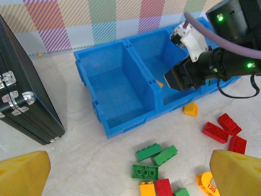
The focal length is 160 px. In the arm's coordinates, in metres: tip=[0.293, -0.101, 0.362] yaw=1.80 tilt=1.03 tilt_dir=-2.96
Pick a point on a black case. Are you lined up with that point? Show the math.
Black case: pixel (24, 94)
Going straight down, the gripper lands at: (117, 190)
Offset right in the picture ≈ -0.154 m
Offset up in the picture ≈ 0.120 m
Picture right, in the arm's axes = (cos(yaw), sin(yaw)) = (cos(1.80), sin(1.80)) = (-0.227, 0.974)
Picture up, in the arm's axes = (-sin(yaw), cos(yaw)) = (-0.974, -0.227)
Move = offset right × picture right + offset up × picture up = -0.154 × (-0.227, 0.974) + 0.120 × (-0.974, -0.227) = (-0.082, -0.177) m
Target = tip + move = (0.293, -0.101) + (-0.082, -0.177) = (0.211, -0.278) m
Distance to move = √((-0.082)² + (-0.177)²) = 0.195 m
Lined up (within 0.02 m)? 0.195 ≥ 0.02, so no
